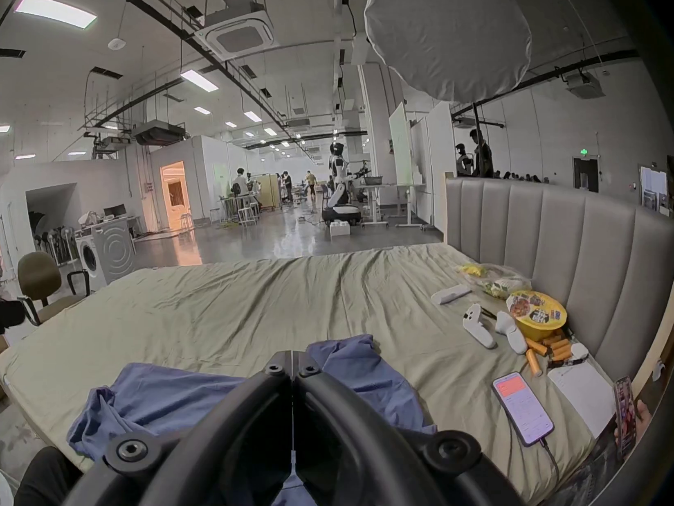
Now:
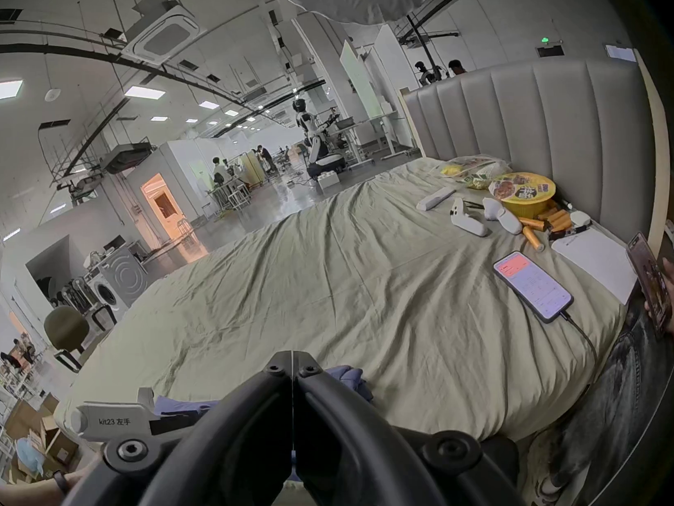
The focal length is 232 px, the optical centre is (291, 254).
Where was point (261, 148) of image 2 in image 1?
[286, 175]
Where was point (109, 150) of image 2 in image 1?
[145, 120]
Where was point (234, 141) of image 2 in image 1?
[262, 158]
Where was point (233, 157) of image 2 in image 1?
[256, 173]
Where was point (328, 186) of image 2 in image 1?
[337, 235]
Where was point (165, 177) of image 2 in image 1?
[186, 167]
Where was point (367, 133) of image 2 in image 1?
[390, 196]
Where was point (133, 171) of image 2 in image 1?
[160, 150]
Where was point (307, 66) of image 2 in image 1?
[355, 114]
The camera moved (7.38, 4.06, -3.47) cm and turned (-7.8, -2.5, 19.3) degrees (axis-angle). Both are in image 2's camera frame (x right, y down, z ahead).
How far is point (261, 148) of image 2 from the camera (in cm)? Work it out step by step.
Same point in image 1: (286, 175)
Lens distortion: too large to triangulate
Estimated depth ≈ 671.2 cm
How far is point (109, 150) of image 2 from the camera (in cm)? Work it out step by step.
Same point in image 1: (145, 120)
Lens distortion: too large to triangulate
Estimated depth ≈ 551.9 cm
